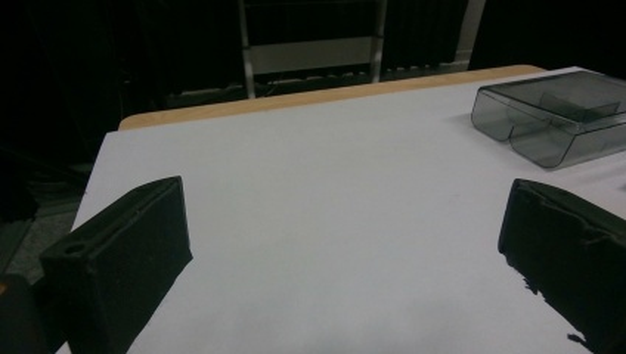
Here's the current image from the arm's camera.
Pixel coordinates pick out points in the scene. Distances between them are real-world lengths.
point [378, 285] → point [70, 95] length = 129.9 centimeters
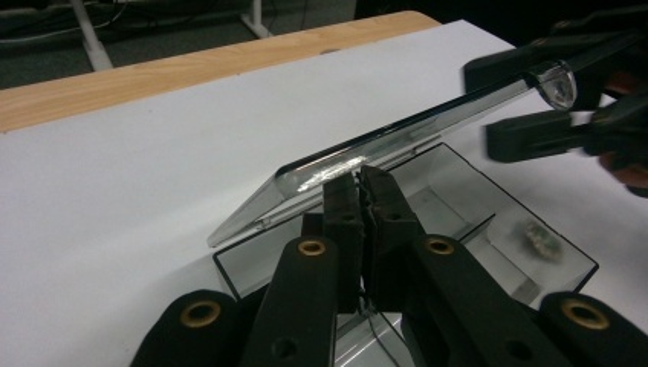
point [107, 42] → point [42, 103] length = 150.8 centimeters
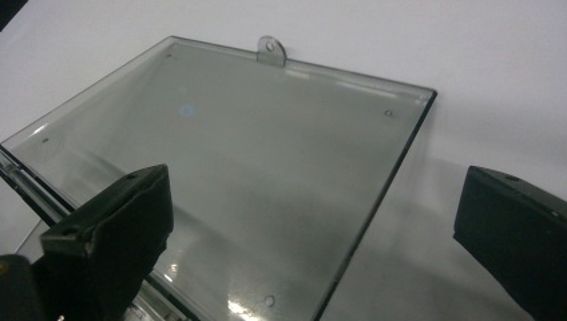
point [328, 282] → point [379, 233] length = 2.7 centimeters
